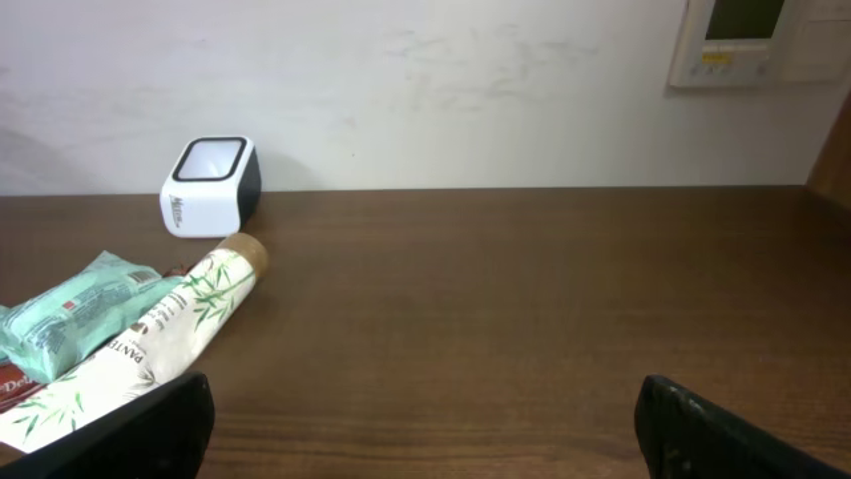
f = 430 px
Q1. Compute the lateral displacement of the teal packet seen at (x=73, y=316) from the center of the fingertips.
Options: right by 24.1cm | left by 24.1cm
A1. left by 24.1cm

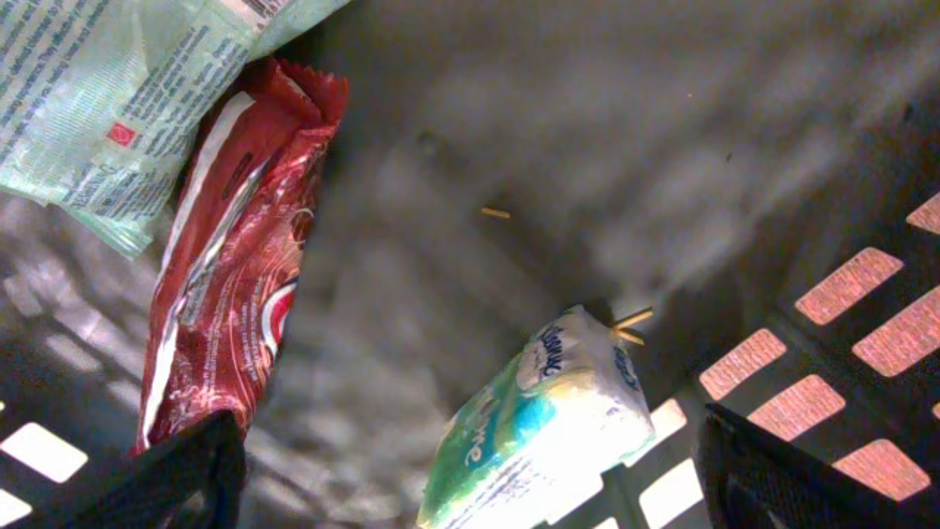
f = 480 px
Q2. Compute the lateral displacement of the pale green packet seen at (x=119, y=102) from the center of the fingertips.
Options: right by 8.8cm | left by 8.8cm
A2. left by 8.8cm

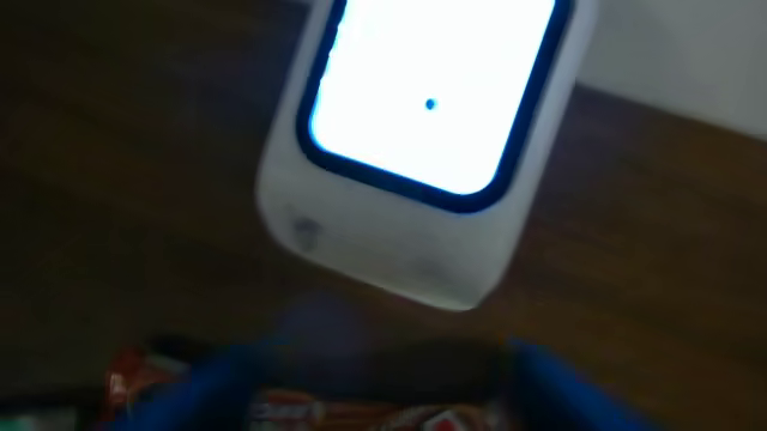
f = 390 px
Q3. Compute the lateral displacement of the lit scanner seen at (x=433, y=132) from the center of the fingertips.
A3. right by 1.7cm

